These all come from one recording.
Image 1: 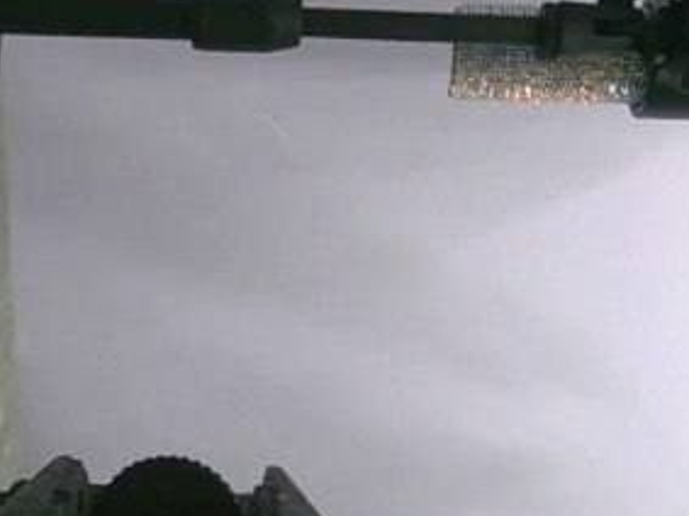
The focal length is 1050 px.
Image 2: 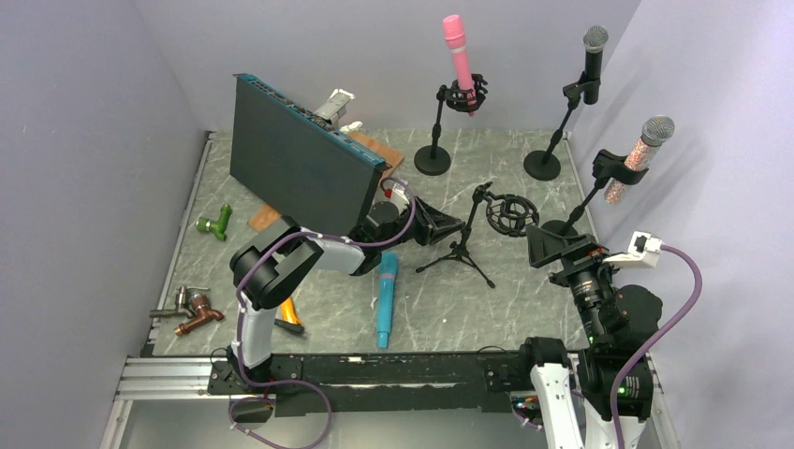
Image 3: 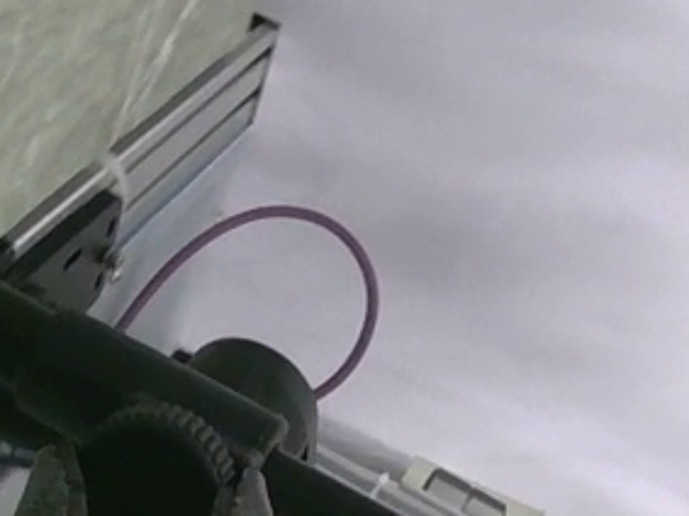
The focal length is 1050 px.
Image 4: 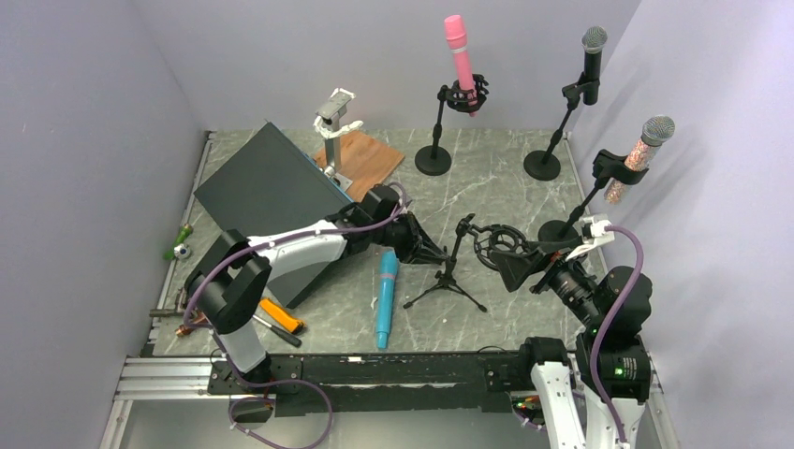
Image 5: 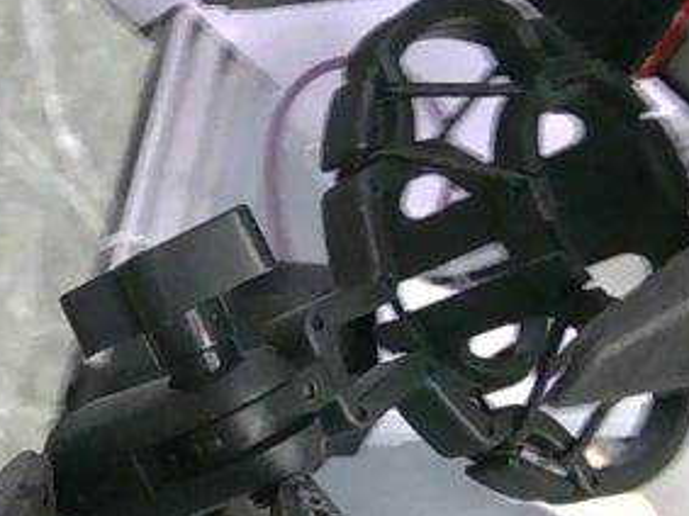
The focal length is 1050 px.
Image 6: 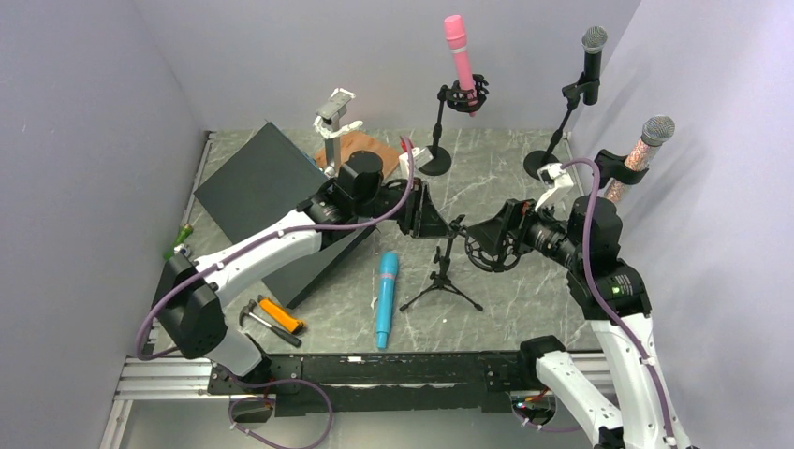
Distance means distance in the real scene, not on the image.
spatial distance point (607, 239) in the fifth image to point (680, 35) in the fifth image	5.1 centimeters
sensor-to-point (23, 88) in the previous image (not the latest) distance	54.9 centimeters
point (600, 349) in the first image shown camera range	60.4 centimeters
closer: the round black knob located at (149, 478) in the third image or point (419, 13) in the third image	the round black knob located at (149, 478) in the third image
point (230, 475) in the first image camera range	62.2 centimeters
